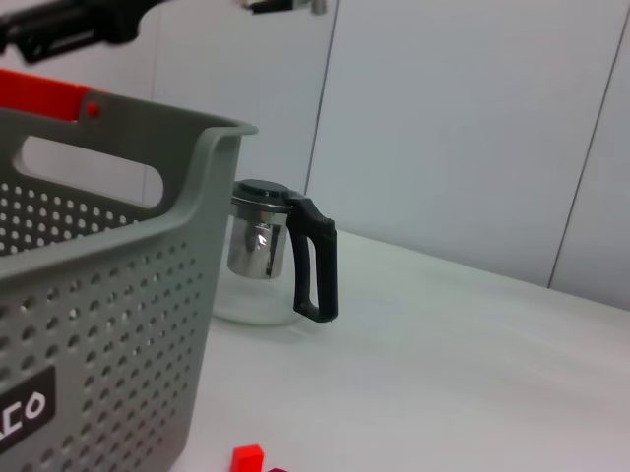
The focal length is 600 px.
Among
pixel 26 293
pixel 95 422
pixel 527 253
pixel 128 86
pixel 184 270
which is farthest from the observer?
pixel 527 253

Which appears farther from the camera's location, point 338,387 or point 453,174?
point 453,174

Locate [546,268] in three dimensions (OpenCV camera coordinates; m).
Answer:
(0.345, 0.042, 0.876)

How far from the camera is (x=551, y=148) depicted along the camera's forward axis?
838mm

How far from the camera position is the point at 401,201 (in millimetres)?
931

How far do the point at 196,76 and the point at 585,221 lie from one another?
571 millimetres

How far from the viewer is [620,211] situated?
0.825 metres

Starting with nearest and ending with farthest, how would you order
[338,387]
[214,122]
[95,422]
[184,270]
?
1. [95,422]
2. [184,270]
3. [214,122]
4. [338,387]

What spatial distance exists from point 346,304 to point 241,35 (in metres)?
0.411

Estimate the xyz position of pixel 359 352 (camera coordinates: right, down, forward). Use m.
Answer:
(0.046, 0.101, 0.537)

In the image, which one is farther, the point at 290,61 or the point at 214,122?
the point at 290,61

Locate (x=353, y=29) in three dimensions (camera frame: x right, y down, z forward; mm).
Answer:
(67, -314, 898)

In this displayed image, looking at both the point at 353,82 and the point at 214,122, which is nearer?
the point at 214,122

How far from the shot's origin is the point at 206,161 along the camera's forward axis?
25.6 cm

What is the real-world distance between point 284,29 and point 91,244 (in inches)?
28.58

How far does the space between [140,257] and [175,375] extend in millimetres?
86

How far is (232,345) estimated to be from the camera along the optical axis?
50.6 cm

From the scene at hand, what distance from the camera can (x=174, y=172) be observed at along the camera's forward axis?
35.2 cm

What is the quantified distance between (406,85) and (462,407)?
550 millimetres

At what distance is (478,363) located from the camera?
562 mm

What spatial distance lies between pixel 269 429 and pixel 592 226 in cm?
62.8

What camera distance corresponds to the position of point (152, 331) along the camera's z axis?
26.4 cm

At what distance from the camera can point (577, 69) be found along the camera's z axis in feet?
2.644
